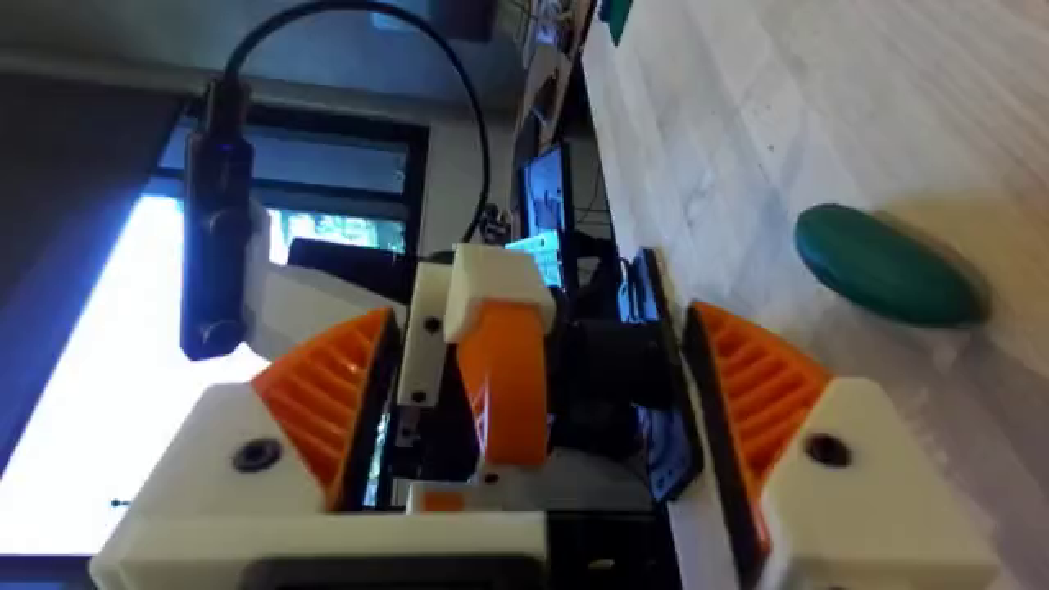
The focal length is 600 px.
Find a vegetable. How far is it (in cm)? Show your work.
Pixel: (890, 263)
Edge pixels: (795, 225), (983, 319)
Size in the image = sqrt((983 - 795)^2 + (319 - 225)^2) = 210 px
Actual size: about 8.1 cm
Depth = focal length * actual size / size in the image = 600 * 8.1 / 210 = 23.1 cm
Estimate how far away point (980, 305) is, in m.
0.205
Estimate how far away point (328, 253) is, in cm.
34.8
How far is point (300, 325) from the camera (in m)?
0.306
